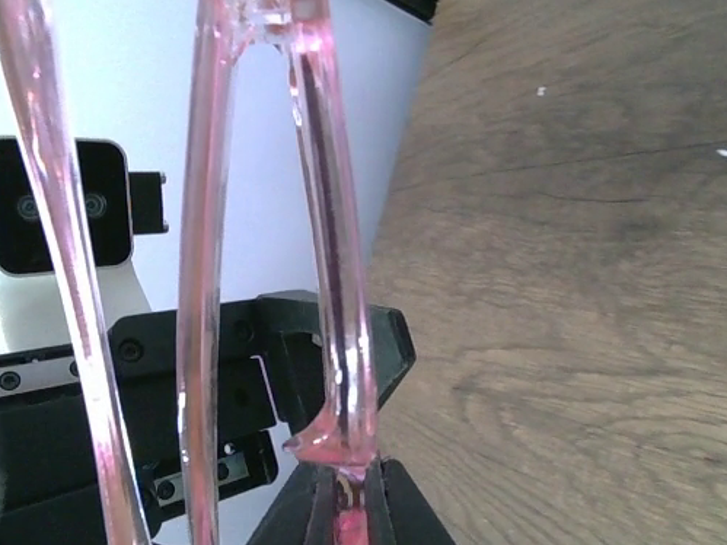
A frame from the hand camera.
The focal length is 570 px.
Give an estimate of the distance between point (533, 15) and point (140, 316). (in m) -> 0.471m.
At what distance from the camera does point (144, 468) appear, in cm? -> 17.0cm.
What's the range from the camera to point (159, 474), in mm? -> 172mm.
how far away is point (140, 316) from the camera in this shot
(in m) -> 0.179m.
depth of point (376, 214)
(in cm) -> 73.0cm.
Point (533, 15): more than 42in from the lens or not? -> No.
